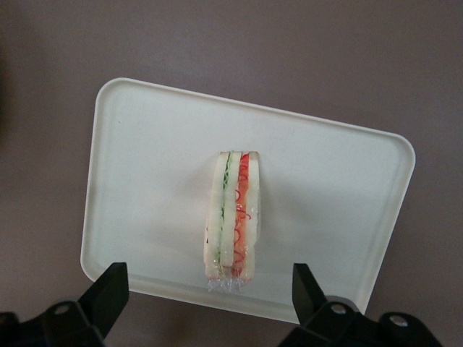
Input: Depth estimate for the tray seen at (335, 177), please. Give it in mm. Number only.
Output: 337
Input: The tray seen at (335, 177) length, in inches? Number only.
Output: 15.1
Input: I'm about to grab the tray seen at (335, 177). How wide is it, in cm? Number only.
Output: 26.7
